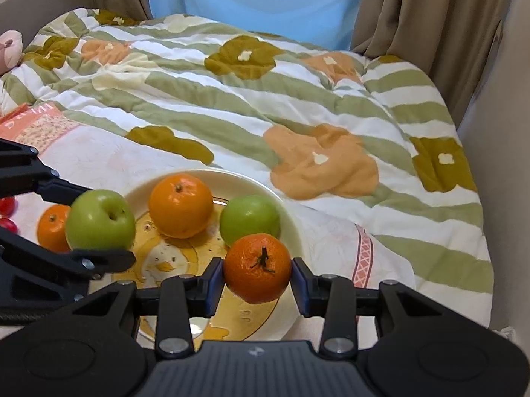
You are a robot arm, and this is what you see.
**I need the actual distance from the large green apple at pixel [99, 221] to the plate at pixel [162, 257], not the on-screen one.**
It comes to 99 mm.

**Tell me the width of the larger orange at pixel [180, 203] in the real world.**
60 mm or so.

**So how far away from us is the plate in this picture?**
It's 250 mm away.

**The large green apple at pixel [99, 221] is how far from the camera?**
The large green apple at pixel [99, 221] sits about 161 mm away.

